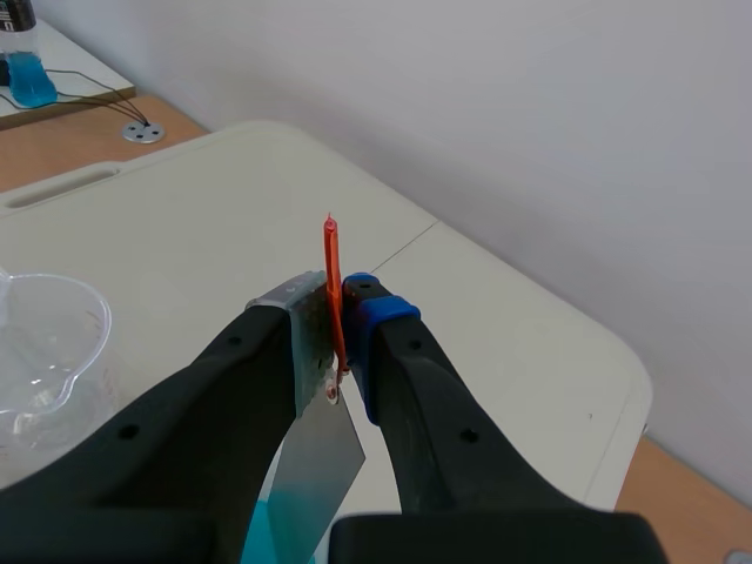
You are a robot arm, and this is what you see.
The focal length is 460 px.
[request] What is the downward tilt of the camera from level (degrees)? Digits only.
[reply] 46
